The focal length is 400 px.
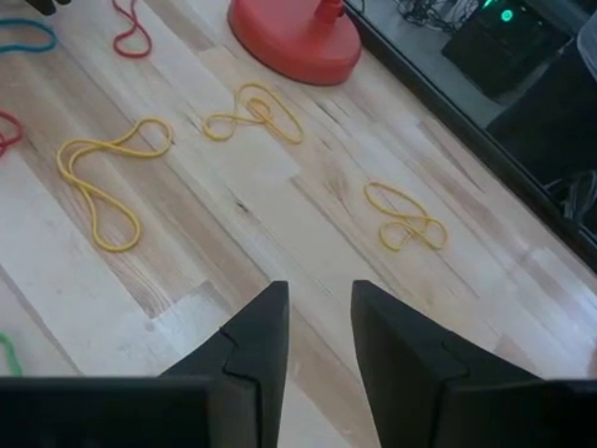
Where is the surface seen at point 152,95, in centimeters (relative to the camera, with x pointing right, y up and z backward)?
(-11.7, 10.3, -31.9)

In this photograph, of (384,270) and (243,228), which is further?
(384,270)

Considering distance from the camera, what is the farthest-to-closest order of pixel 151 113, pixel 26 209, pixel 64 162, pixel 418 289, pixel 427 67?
pixel 427 67
pixel 418 289
pixel 151 113
pixel 64 162
pixel 26 209

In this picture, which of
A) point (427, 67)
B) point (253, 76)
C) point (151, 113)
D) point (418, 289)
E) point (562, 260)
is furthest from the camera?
point (427, 67)

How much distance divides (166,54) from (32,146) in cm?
14.8

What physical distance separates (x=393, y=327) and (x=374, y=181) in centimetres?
31.4

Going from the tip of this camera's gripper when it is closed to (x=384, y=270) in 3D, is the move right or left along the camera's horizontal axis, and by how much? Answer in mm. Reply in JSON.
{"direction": "right", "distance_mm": 63}

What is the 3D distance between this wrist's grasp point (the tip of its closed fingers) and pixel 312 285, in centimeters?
18.5

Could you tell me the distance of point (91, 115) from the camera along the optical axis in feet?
0.934

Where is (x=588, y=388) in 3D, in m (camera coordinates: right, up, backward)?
(0.026, -0.015, -0.037)

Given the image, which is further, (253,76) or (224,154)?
(253,76)

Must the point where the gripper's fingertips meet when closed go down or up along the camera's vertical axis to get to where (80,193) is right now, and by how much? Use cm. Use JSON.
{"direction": "up", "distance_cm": 3.9}

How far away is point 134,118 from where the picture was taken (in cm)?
30.0

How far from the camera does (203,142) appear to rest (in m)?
0.317

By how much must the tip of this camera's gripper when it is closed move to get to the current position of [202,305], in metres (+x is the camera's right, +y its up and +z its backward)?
(-0.066, -0.031, -0.140)

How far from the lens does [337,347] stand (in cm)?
27.5

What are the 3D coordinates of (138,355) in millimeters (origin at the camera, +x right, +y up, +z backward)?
(-88, -73, -219)

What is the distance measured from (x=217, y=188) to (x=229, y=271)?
6.7 centimetres

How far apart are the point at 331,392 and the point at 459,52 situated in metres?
2.893

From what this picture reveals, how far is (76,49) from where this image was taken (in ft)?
1.016

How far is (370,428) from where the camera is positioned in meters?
0.255

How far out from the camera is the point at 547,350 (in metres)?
0.362

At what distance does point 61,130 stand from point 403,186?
0.960 feet

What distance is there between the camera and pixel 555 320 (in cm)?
38.7

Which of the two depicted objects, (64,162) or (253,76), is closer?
(64,162)

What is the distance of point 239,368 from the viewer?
6.1 cm

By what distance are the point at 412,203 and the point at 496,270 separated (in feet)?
0.337
